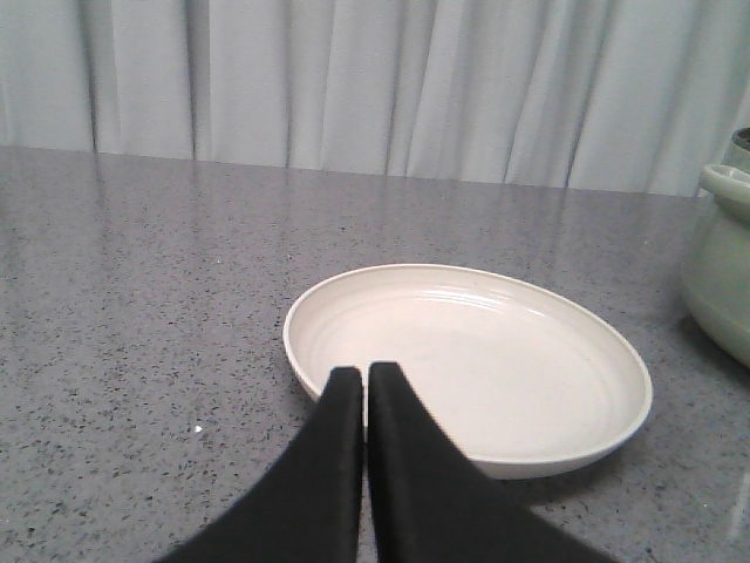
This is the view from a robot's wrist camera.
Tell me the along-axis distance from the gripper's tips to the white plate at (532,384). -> about 6.8 in
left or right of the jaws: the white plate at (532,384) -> right
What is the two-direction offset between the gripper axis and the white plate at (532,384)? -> right: 3.9 in / down: 4.5 in
